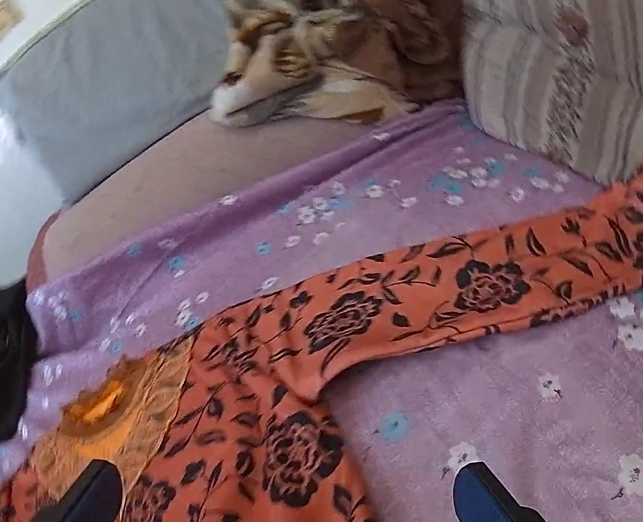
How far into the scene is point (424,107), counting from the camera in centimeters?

61.0 cm

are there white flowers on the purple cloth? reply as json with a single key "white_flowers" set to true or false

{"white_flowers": true}

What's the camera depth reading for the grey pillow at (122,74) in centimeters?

63.0 cm

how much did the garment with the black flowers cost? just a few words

can't tell from the photo

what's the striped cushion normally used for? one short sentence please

it's normally used for leaning or resting on.

